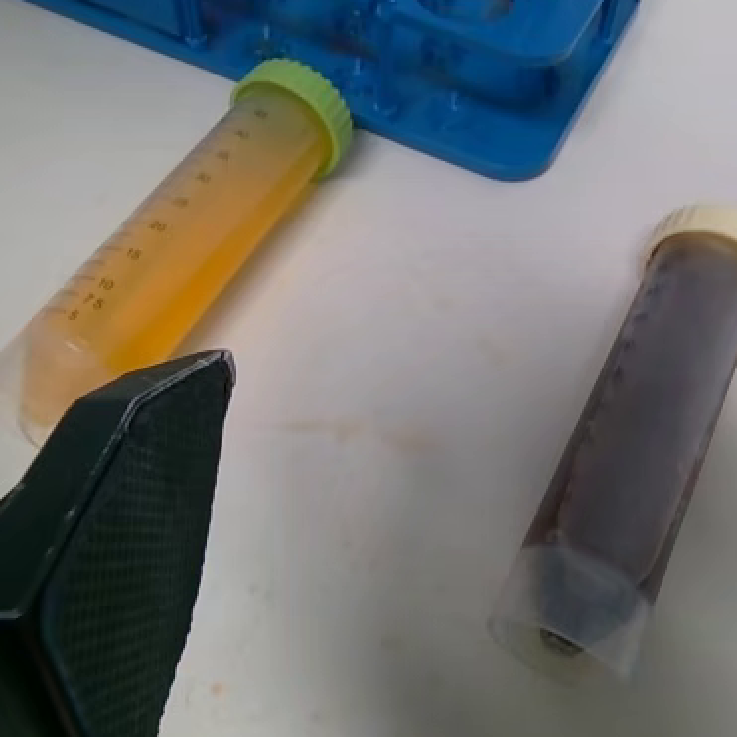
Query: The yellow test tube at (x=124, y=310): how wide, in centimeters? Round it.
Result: About 3 centimeters across.
